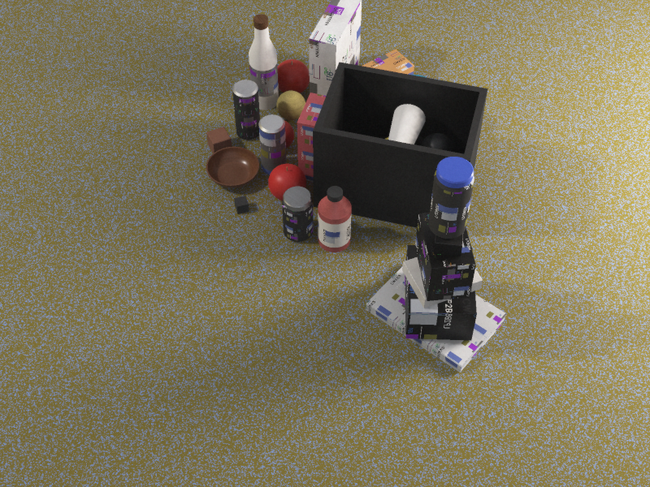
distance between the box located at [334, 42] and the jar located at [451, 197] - 0.6 meters
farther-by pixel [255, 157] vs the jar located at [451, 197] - 0.5 meters
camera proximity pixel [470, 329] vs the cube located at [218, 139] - pixel [470, 329]
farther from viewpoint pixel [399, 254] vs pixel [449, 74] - pixel [449, 74]
